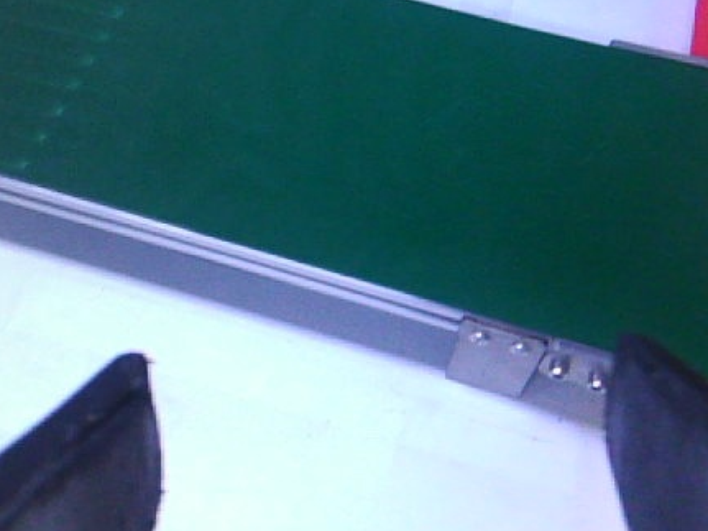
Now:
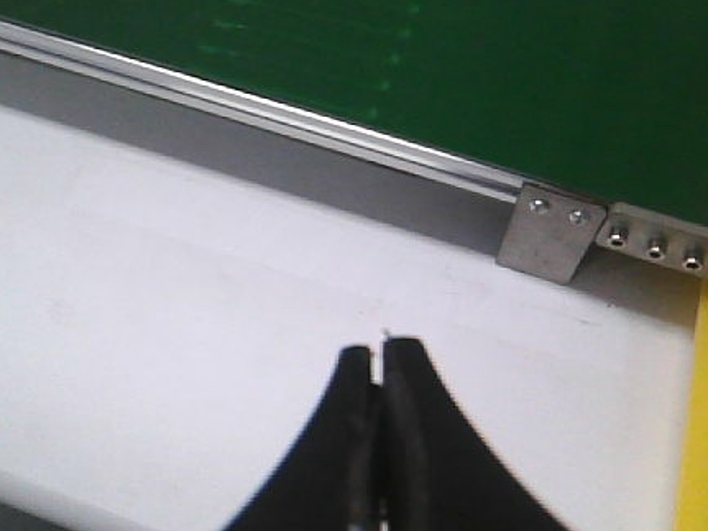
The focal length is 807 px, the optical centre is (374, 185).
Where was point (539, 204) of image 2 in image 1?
[480, 336]
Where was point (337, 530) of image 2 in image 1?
on the gripper
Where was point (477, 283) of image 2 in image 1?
[426, 400]
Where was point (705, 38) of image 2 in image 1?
[646, 152]
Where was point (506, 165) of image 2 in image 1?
[446, 298]
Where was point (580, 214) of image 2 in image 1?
[521, 347]
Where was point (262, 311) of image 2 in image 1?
[207, 439]
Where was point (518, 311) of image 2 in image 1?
[467, 429]
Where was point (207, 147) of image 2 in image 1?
[153, 259]
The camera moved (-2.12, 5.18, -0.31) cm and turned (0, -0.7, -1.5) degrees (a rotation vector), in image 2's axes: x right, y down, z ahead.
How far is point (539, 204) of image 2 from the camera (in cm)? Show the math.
Same point in image 1: (480, 336)
Lens distortion: small
Corrected for the turn = (480, 336) rotated by (0, 0.7, 1.5) degrees = (486, 339)
Parallax in y = 339 - 204 = 135 px
Pixels from centre = 339 - 185 = 154 px
Depth = (focal length · move down - pixels from centre · move ahead) / parallax = (807 · 5.18 - 154 · (-0.31)) / 135 = (4180.26 - (-47.74)) / 135 = 4228 / 135 = 31.3 cm
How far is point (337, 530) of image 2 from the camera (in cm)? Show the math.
Same point in image 1: it moves with the camera, so can't triangulate
Depth ≈ 7.0 cm
